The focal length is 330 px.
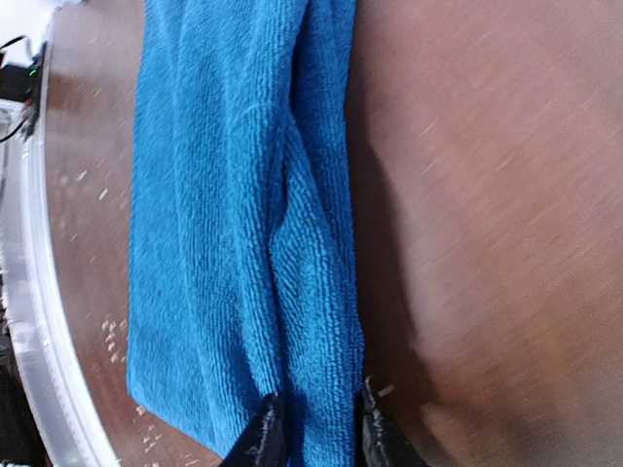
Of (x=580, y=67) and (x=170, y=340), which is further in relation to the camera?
(x=170, y=340)

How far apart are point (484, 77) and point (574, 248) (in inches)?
1.99

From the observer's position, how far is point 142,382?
0.133m

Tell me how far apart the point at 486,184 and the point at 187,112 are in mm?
101

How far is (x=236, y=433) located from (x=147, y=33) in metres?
0.198

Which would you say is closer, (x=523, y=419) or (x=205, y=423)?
(x=523, y=419)

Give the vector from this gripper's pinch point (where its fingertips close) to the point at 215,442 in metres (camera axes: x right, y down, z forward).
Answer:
(-0.041, 0.028, 0.016)

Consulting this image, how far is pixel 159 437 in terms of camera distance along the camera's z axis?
16.1 centimetres

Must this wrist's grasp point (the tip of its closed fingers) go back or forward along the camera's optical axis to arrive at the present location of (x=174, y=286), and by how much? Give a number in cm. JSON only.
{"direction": "forward", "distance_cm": 3.1}

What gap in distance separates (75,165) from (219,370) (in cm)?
22.1

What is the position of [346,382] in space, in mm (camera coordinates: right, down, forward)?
(8, 40, 80)

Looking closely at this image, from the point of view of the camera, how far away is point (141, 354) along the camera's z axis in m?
0.134

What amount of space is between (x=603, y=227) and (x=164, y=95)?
170 mm

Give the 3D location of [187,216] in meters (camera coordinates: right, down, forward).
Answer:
(-0.043, -0.005, 0.105)

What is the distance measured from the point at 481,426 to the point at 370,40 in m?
0.121

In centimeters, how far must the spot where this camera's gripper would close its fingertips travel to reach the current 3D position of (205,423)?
5.5

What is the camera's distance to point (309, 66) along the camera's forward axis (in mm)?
89

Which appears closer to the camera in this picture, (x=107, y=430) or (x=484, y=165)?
(x=484, y=165)

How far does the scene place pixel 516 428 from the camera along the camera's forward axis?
0.230 feet

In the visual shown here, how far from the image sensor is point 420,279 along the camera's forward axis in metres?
0.086

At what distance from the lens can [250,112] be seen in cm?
8.6

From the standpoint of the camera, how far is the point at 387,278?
0.090 m

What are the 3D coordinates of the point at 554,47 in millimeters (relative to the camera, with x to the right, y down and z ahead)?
(64, -50, 63)

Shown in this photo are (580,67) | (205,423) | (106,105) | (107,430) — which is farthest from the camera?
(107,430)

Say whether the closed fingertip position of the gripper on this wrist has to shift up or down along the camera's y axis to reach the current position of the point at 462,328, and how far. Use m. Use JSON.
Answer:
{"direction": "up", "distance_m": 0.029}

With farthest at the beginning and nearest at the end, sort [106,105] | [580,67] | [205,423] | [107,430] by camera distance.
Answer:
[107,430] > [106,105] > [205,423] > [580,67]

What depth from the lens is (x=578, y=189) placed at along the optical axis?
0.209 ft
